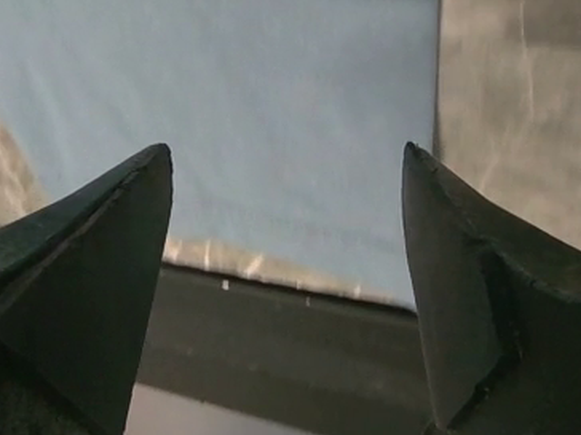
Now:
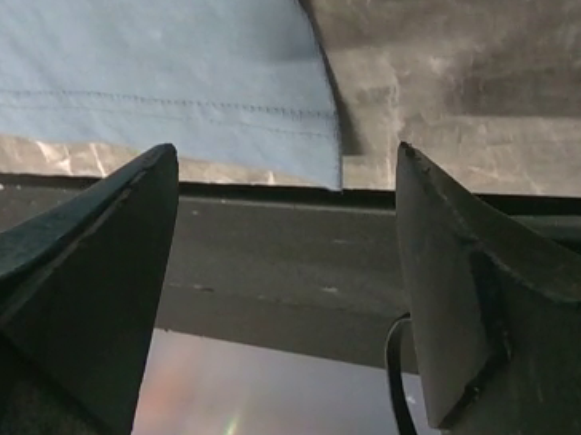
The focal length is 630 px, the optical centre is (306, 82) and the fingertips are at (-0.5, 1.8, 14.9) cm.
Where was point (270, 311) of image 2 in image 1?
[315, 396]
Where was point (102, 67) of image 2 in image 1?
[254, 194]
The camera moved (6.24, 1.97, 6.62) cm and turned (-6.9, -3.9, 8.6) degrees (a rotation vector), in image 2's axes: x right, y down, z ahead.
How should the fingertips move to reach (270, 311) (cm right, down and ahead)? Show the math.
Match in image 1: (315, 396)
Lens distortion: small
Without the rotation = (315, 396) rotated by (6.9, 3.9, -8.6) degrees = (396, 300)
Parallax in x = 396 - 270 = 126 px
Pixels from centre = 396 - 306 = 90 px
Depth = (focal length * move right - pixels from centre * move ahead) / parallax = (630 * 6.24 - 90 * 6.62) / 126 = (3931.2 - 595.8) / 126 = 3335.4 / 126 = 26.5 cm
Right of the camera = (x - centre x) * depth / focal length = (270 - 306) * 26.5 / 630 = -1.5 cm
Down from the camera = (y - centre y) * depth / focal length = (311 - 82) * 26.5 / 630 = 9.6 cm
Offset = (right, down, depth) - fingertips = (-1.5, 9.6, 26.5) - (-0.5, 1.8, 14.9) = (-1.0, 7.8, 11.6) cm
Is that point where the fingertips would close? no
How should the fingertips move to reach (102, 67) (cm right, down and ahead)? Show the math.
Match in image 1: (254, 194)
Lens distortion: small
Without the rotation = (254, 194) rotated by (6.9, 3.9, -8.6) degrees = (309, 120)
Parallax in x = 309 - 102 = 207 px
Pixels from centre = 309 - 306 = 3 px
Depth = (focal length * move right - pixels from centre * move ahead) / parallax = (630 * 6.24 - 3 * 6.62) / 207 = (3931.2 - 19.86) / 207 = 3911.34 / 207 = 18.9 cm
Right of the camera = (x - centre x) * depth / focal length = (102 - 306) * 18.9 / 630 = -6.1 cm
Down from the camera = (y - centre y) * depth / focal length = (67 - 82) * 18.9 / 630 = -0.5 cm
Offset = (right, down, depth) - fingertips = (-6.1, -0.5, 18.9) - (-0.5, 1.8, 14.9) = (-5.6, -2.3, 4.0) cm
Is that point where the fingertips would close? no
